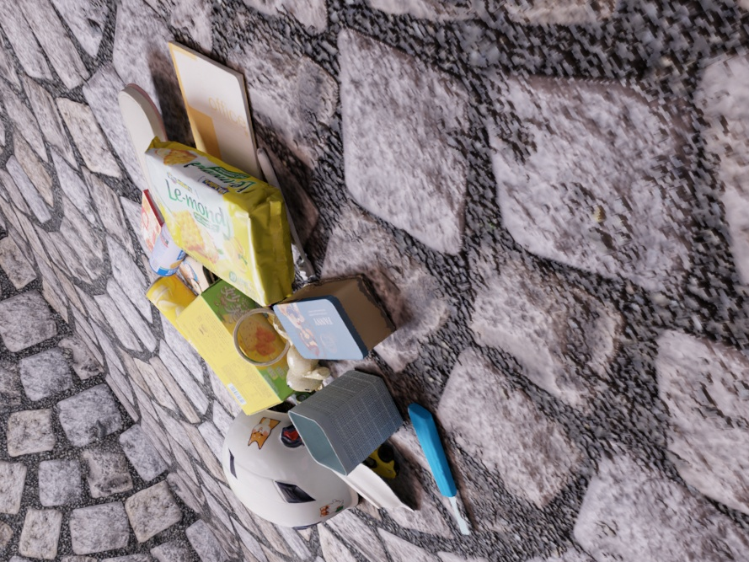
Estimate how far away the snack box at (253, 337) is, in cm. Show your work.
Edges: (200, 294), (284, 401)
True span parallel to the image plane ≈ 22.1 cm
Span in the image = √((284 − 200)² + (401 − 294)²) = 136 px
Focal length ≈ 770 px
Distance = focal length × true span ÷ span in the image = 770 × 22.1 ÷ 136 = 125.1 cm
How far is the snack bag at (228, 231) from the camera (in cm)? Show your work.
Edges: (143, 163), (293, 262)
True span parallel to the image plane ≈ 22.9 cm
Span in the image = √((293 − 143)² + (262 − 163)²) = 180 px
Distance = focal length × true span ÷ span in the image = 770 × 22.9 ÷ 180 = 98.0 cm
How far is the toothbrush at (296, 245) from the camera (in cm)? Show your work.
Edges: (257, 151), (310, 282)
True span parallel to the image plane ≈ 17.3 cm
Span in the image = √((310 − 257)² + (282 − 151)²) = 141 px
Distance = focal length × true span ÷ span in the image = 770 × 17.3 ÷ 141 = 94.5 cm
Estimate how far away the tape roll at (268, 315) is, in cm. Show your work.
Edges: (245, 312), (274, 364)
True span parallel to the image plane ≈ 8.9 cm
Span in the image = √((274 − 245)² + (364 − 312)²) = 60 px
Distance = focal length × true span ÷ span in the image = 770 × 8.9 ÷ 60 = 114.2 cm
